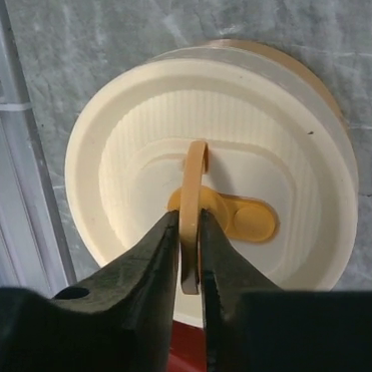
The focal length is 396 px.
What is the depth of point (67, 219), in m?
0.263
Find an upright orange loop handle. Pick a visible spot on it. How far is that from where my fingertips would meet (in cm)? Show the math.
Where the fingertips would meet: pixel (187, 221), depth ~ 14.9 cm
Upright orange loop handle: pixel (194, 169), depth ~ 13.5 cm
Ahead = object depth - fingertip depth = 13.5 - 14.9 = -1.4 cm
Right of the fingertips ~ 0.3 cm
Down from the fingertips ~ -1.9 cm
Straight-line distance = sqrt(ahead**2 + right**2 + down**2) = sqrt((-1.4)**2 + 0.3**2 + (-1.9)**2) = 2.4 cm
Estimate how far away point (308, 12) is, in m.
0.169
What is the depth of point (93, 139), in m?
0.153
